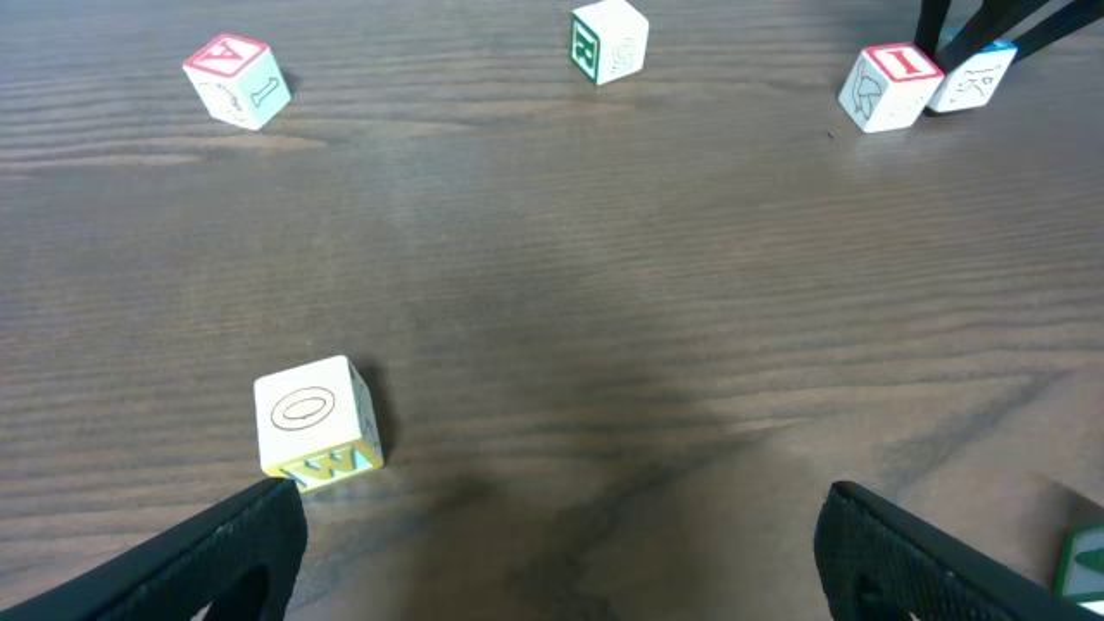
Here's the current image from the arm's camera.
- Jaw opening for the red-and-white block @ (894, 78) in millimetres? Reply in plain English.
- Roughly 41 millimetres.
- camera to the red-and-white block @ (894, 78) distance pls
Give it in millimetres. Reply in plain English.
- Roughly 265 millimetres.
